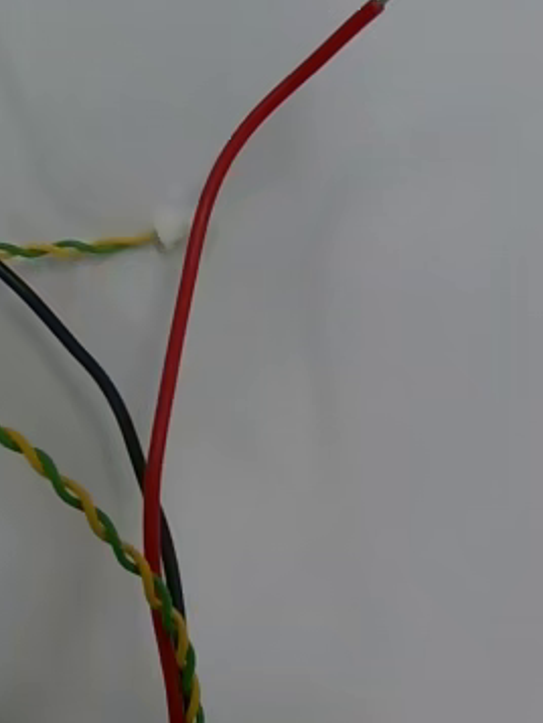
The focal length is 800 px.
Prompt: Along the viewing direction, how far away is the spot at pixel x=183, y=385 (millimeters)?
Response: 126 millimeters from the camera.

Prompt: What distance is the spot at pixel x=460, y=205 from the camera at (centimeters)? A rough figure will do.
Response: About 12 centimeters from the camera.

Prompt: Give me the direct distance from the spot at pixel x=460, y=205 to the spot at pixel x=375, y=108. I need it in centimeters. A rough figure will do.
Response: Looks like 2 centimeters.

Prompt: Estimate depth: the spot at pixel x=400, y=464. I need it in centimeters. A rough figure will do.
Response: The camera is 13 centimeters from the spot at pixel x=400, y=464.

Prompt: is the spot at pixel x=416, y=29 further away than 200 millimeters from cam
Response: no

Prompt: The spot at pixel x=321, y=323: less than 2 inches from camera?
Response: no

